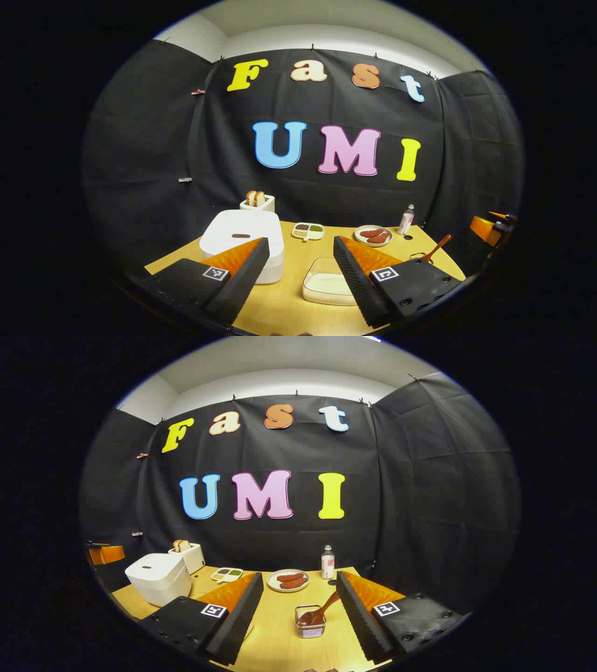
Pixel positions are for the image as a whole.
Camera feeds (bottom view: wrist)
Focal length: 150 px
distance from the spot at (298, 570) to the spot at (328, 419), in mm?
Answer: about 1163 millimetres
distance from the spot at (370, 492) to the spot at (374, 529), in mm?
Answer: about 299 millimetres
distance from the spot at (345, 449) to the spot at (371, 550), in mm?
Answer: about 825 millimetres
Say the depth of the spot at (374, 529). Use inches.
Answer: about 37.4 inches
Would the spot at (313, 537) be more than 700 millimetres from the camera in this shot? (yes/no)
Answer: yes
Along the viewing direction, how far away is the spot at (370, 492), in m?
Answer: about 0.941 metres
